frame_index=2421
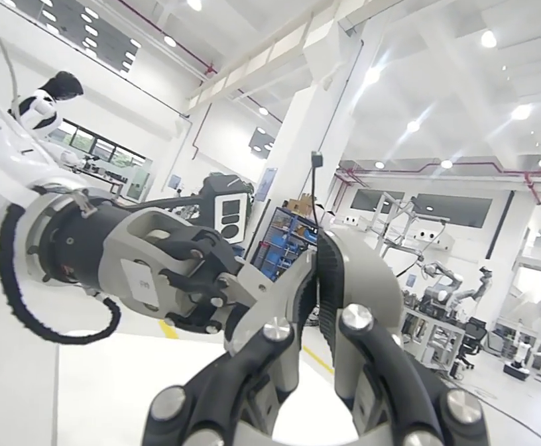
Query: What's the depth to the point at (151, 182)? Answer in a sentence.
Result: The point at (151, 182) lies at roughly 8.33 m from the camera.
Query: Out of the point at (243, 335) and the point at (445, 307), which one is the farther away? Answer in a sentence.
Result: Of the point at (243, 335) and the point at (445, 307), the one with the larger depth is the point at (445, 307).
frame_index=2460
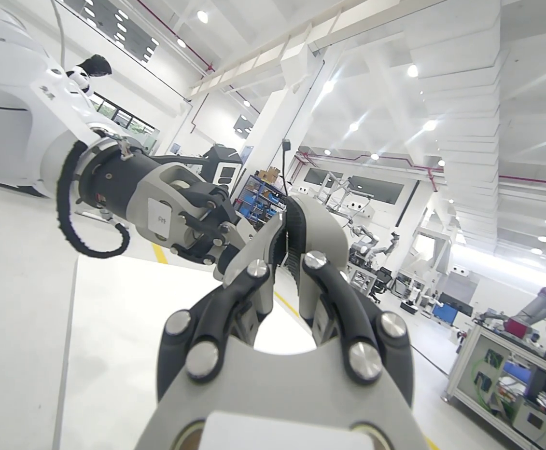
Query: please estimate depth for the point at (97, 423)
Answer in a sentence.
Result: The point at (97, 423) lies at roughly 0.26 m from the camera.
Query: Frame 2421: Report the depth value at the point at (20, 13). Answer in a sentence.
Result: The estimated depth of the point at (20, 13) from the camera is 7.28 m.
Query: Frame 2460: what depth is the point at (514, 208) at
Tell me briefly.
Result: The depth of the point at (514, 208) is 5.24 m.
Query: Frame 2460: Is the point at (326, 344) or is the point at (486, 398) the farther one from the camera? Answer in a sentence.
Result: Depth comparison of the point at (326, 344) and the point at (486, 398): the farther is the point at (486, 398).
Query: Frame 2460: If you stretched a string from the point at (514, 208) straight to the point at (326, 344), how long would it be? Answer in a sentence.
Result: The Euclidean distance from the point at (514, 208) to the point at (326, 344) measures 8.22 m.
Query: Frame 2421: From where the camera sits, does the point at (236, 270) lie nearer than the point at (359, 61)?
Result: Yep.
